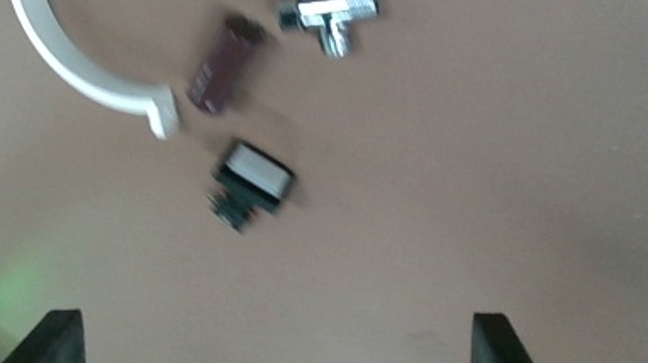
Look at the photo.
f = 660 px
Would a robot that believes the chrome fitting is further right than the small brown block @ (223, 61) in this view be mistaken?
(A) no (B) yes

A

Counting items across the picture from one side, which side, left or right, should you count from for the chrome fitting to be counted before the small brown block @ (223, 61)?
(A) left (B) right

B

